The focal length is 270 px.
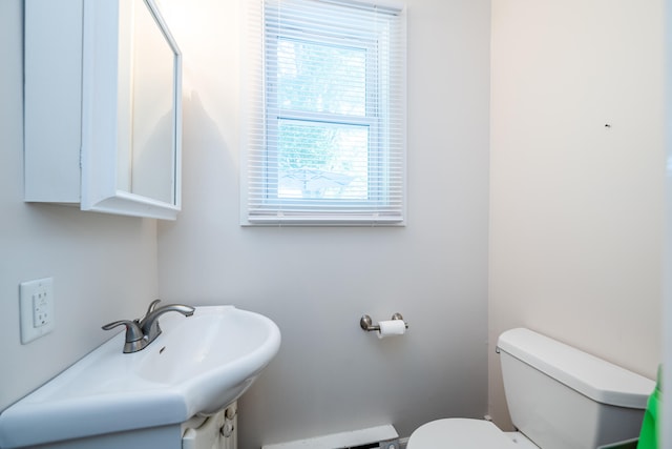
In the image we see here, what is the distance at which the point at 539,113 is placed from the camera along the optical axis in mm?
1213

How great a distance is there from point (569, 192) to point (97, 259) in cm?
164

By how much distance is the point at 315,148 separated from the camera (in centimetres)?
130

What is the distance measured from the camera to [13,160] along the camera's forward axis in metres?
0.54

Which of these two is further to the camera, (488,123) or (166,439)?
(488,123)

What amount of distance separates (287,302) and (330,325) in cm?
24

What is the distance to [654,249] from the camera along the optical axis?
0.83 meters

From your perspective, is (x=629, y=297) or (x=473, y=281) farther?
(x=473, y=281)

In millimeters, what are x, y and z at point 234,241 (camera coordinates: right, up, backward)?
(-448, -74, -1210)

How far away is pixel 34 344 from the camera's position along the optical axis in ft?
1.87

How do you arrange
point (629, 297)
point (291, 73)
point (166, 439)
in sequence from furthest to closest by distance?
1. point (291, 73)
2. point (629, 297)
3. point (166, 439)

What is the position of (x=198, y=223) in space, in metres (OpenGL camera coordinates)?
(-0.59, 0.00, -1.18)

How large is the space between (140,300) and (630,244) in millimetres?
1686

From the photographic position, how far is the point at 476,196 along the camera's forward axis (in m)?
1.48

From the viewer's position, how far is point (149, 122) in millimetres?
878

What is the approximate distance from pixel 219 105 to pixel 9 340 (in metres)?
1.01

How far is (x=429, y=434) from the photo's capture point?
1.04 m

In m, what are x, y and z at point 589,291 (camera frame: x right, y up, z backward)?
(0.93, -0.25, -1.00)

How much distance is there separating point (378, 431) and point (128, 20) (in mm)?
1809

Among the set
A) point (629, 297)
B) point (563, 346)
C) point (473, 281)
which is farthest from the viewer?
point (473, 281)

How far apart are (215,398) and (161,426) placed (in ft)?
0.35

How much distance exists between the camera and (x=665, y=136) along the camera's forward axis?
0.30 m
